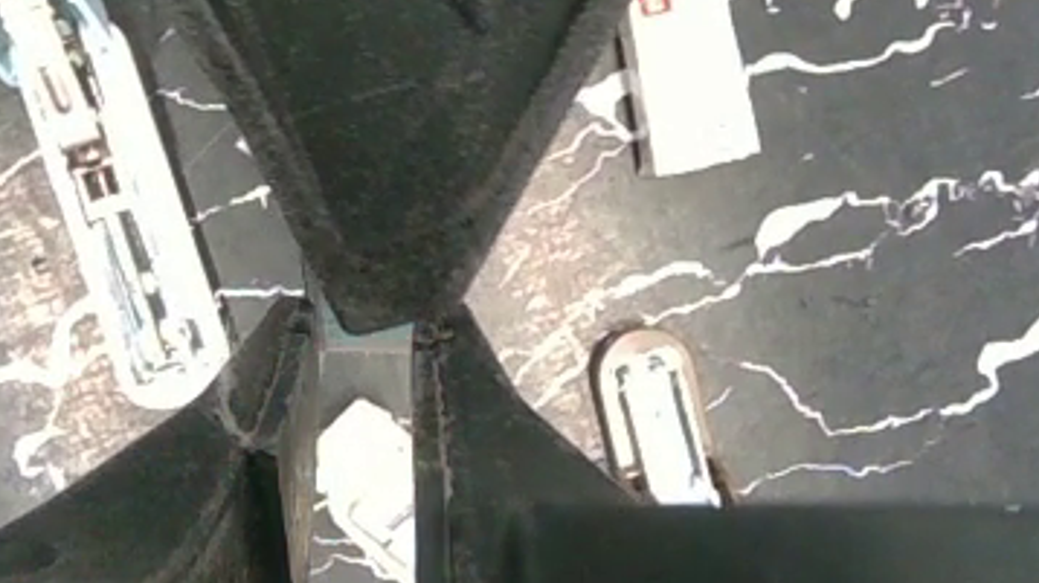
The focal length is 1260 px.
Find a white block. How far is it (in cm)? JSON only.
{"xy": [680, 33], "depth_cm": 32.9}
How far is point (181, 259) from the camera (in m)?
0.333
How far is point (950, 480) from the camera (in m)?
0.354
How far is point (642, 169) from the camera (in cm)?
34.3
